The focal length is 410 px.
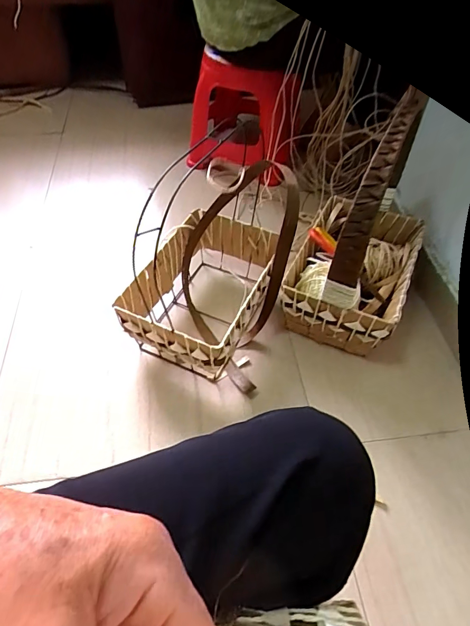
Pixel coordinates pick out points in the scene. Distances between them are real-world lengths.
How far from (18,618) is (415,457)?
0.785 metres

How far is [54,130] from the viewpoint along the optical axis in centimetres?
149.2

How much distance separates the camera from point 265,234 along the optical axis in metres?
0.922

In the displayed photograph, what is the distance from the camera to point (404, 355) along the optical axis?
903 millimetres

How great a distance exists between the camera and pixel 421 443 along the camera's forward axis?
78.5 centimetres

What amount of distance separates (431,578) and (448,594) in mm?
28

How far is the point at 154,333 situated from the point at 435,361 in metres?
0.591

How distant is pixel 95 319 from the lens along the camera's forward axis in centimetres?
202.2

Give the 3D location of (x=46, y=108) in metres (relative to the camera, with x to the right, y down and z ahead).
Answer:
(-0.701, -0.759, 1.534)

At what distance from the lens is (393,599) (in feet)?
2.018

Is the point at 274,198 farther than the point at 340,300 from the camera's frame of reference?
Yes

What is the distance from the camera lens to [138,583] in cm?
13.5

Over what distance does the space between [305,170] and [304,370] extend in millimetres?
731

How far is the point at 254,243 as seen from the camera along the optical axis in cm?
95.6

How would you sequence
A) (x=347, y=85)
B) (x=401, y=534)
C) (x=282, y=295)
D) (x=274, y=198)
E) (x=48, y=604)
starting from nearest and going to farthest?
1. (x=48, y=604)
2. (x=401, y=534)
3. (x=282, y=295)
4. (x=347, y=85)
5. (x=274, y=198)

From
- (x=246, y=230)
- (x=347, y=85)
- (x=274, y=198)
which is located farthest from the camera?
(x=274, y=198)

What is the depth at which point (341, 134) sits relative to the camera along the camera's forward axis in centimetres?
110.2

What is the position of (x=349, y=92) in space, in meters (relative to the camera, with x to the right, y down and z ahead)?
(0.296, -0.571, 1.071)

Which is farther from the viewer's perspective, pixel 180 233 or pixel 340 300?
pixel 180 233

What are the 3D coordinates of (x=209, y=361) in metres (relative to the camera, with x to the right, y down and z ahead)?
(-0.045, 0.088, 0.746)

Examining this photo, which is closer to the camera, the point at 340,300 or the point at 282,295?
the point at 340,300

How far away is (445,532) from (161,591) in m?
0.712

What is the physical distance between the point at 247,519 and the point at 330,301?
53.8cm
